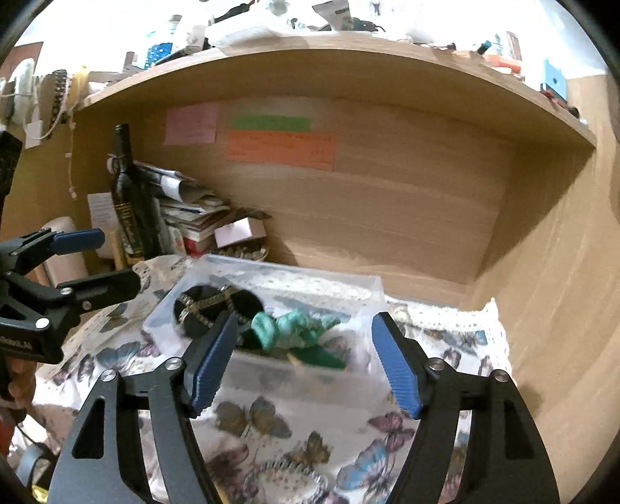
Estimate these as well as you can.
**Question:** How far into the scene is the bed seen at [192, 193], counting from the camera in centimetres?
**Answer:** I don't see any bed in this image.

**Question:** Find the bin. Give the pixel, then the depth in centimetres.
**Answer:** [302, 370], 18.8 cm

